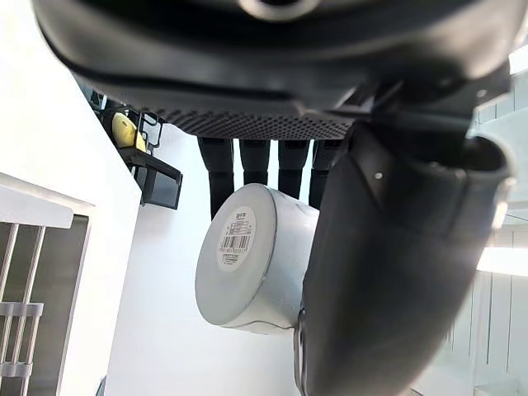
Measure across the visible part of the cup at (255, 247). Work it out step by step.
Actual size ≈ 6.0 cm
Edges: (239, 329), (268, 187)
Size in the image = √((268 − 239)² + (329 − 187)²) = 145 px
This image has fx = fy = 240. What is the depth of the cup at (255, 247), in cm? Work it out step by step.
Distance from the camera = focal length × actual size ÷ size in the image = 240 × 6.0 ÷ 145 = 9.9 cm
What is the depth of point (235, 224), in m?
0.116
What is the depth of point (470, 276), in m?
0.050
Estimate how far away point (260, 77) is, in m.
0.049
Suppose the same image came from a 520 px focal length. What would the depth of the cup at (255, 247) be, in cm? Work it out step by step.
Distance from the camera = focal length × actual size ÷ size in the image = 520 × 6.0 ÷ 145 = 21.5 cm
